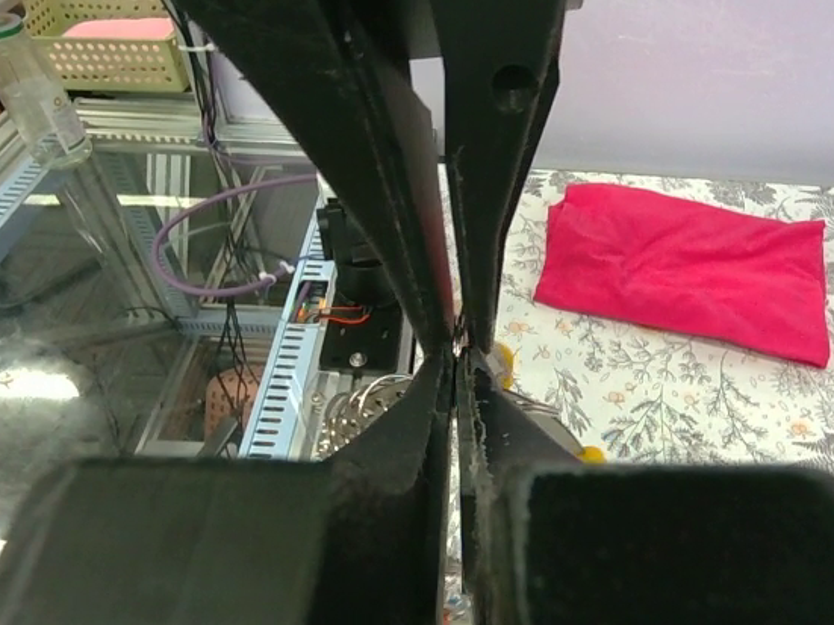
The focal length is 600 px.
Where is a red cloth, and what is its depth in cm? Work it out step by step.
Position in the image: (648, 259)
Endpoints: (546, 245), (823, 294)
Span in pixels = sqrt((823 - 546)^2 + (294 - 245)^2) = 281 px
Real span ≈ 29.4 cm
Depth = focal length * real span / span in pixels = 600 * 29.4 / 281 = 62.8 cm
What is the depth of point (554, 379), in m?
0.543
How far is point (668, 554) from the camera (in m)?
0.031
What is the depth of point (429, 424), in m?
0.092
